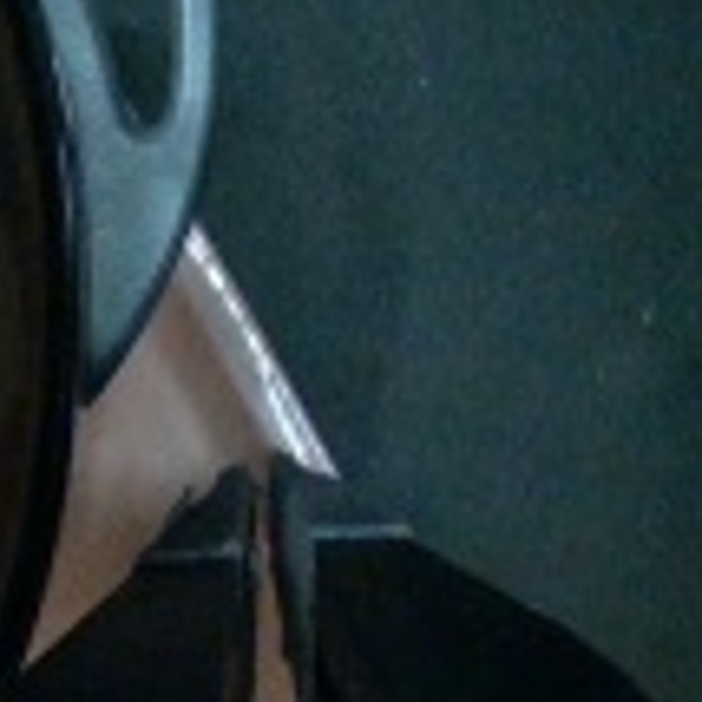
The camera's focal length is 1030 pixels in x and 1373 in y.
what is distance of pixel (521, 16) to the camera
Use cm. 16.6 cm.
Depth of pixel (574, 213) from the viewer in cm? 16.8 cm.
Estimate the camera's range to pixel (219, 213). Use cm. 15.9 cm.
